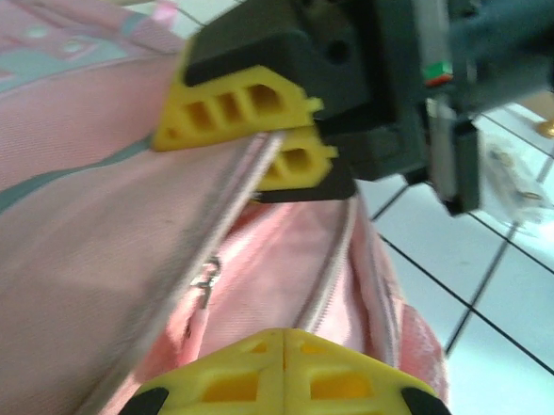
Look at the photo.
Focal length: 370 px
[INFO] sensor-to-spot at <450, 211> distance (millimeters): 129
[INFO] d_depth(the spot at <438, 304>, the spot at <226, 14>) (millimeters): 160
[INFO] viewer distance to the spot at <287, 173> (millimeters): 120
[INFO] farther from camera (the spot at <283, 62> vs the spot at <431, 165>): spot at <431, 165>
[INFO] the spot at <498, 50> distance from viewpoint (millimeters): 94
